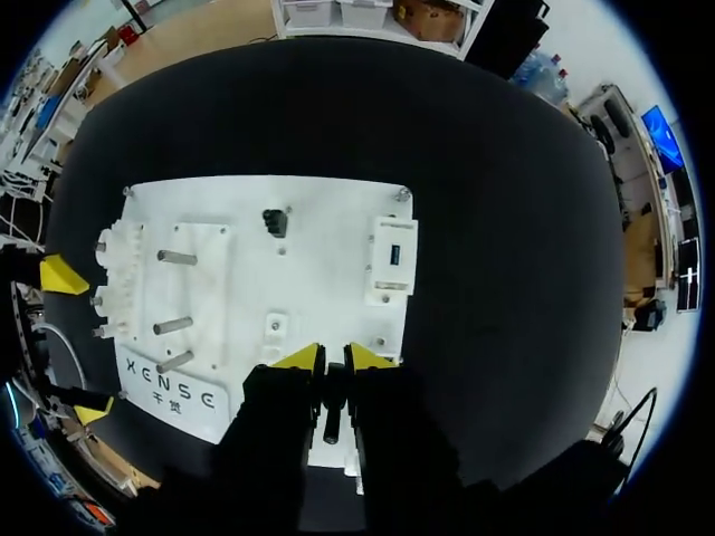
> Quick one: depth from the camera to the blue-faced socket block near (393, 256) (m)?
Somewhere near 0.145 m.
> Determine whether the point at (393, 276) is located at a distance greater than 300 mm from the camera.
no
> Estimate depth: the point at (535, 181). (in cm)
Somewhere near 17.9 cm.
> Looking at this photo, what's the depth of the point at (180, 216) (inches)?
The depth is 6.6 in.
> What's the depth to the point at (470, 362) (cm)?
Depth: 16.5 cm.
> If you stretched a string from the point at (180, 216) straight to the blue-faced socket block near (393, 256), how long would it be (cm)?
About 17.9 cm, straight-line.
